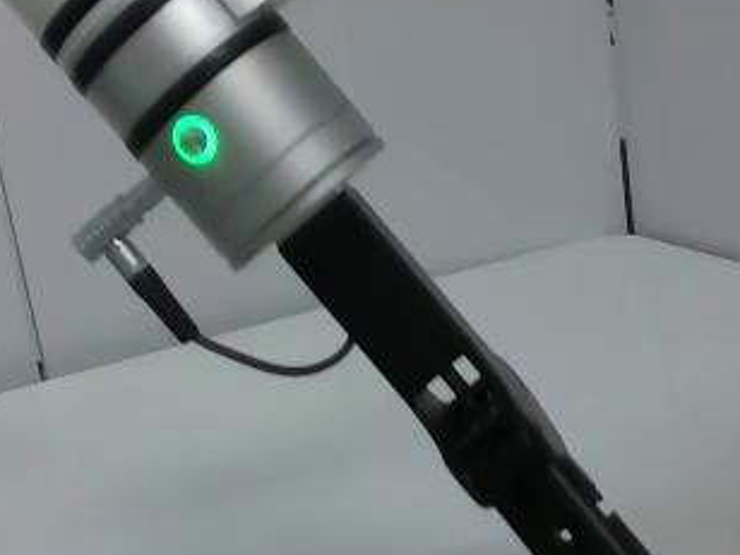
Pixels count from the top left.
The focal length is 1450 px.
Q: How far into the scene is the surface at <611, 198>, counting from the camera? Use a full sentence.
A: The distance between the lens and the surface at <611, 198> is 38.5 inches.
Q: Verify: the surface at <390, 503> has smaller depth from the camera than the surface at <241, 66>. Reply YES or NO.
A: NO
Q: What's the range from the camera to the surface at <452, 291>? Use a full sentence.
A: From the look of it, the surface at <452, 291> is 35.7 inches from the camera.
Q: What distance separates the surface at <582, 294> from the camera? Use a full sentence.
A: In camera coordinates, the surface at <582, 294> has a depth of 34.0 inches.
